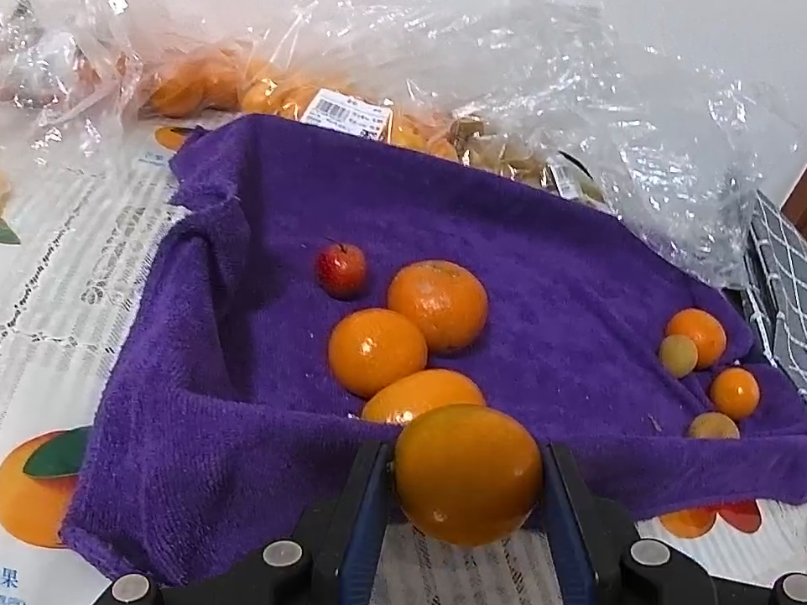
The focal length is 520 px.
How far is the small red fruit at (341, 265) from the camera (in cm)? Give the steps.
Actual span: about 2.4 cm
Endpoints: (341, 243), (341, 299)
Span in the image = 299 - 243 = 56 px
Distance from the camera = focal length * actual span / span in the image = 520 * 2.4 / 56 = 22.3 cm
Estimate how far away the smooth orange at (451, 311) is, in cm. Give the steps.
Actual span: about 4.1 cm
Endpoints: (407, 266), (476, 337)
Span in the image = sqrt((476 - 407)^2 + (337 - 266)^2) = 99 px
Distance from the camera = focal length * actual span / span in the image = 520 * 4.1 / 99 = 21.5 cm
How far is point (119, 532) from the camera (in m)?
0.100
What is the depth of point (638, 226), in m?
0.362
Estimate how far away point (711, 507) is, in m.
0.223
